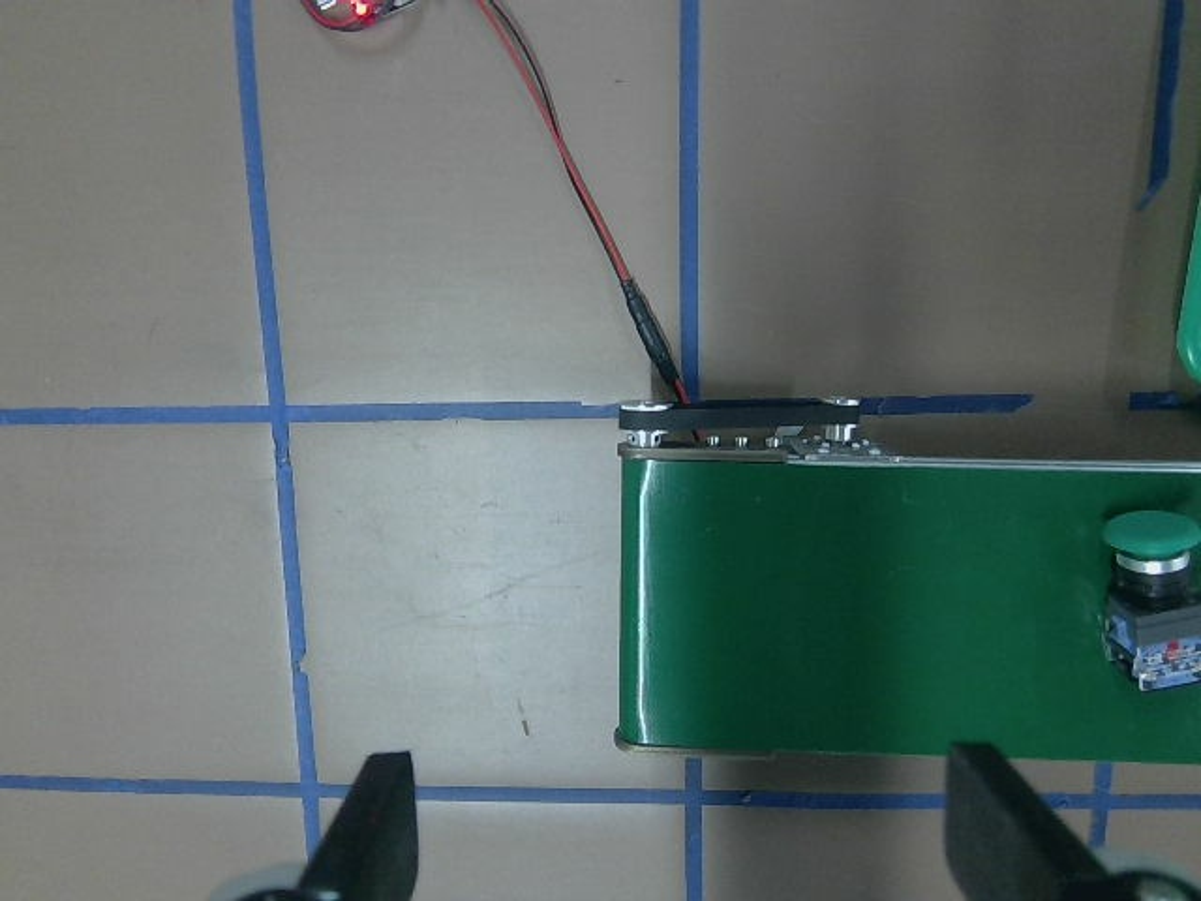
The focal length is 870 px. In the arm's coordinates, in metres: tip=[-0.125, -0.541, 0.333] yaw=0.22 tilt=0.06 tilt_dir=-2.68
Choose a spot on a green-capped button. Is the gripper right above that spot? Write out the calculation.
Green-capped button: at (1145, 534)
Where the gripper would land: (667, 501)
Error right in the image ≈ 0.226 m
Error up in the image ≈ -0.019 m
Image right, in the arm's axes = (cos(yaw), sin(yaw)) = (cos(0.22), sin(0.22)) = (0.976, 0.218)
Image up, in the arm's axes = (-sin(yaw), cos(yaw)) = (-0.218, 0.976)
Move = error right × image right + error up × image up = 0.226 × (0.976, 0.218) + (-0.019) × (-0.218, 0.976) = (0.225, 0.031) m
Goal = tip + move = (-0.125, -0.541) + (0.225, 0.031) = (0.100, -0.510) m
Length of the move = √(0.225² + 0.031²) = 0.227 m
Lined up (within 0.02 m)? 0.227 ≥ 0.02, so no
